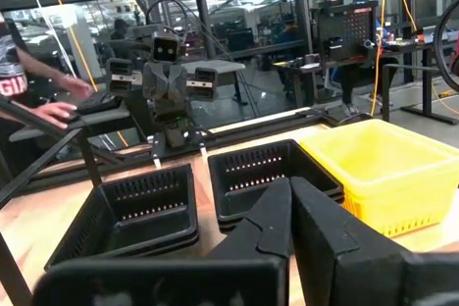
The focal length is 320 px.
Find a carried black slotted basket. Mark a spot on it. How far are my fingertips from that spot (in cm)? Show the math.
Where the fingertips would meet: at (292, 190), depth ≈ 10.9 cm
Carried black slotted basket: at (135, 220), depth ≈ 38.2 cm
Forward = object depth − fingertip depth = 38.2 − 10.9 = 27.3 cm
Right of the fingertips ≈ -16.2 cm
Down from the fingertips ≈ 8.2 cm
Total distance = √(forward² + right² + down²) = √(27.3² + (-16.2)² + 8.2²) = 32.8 cm
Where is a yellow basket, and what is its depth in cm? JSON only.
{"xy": [388, 194], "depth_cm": 27.3}
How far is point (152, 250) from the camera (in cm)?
25.0
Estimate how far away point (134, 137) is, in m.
1.153
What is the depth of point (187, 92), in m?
0.585
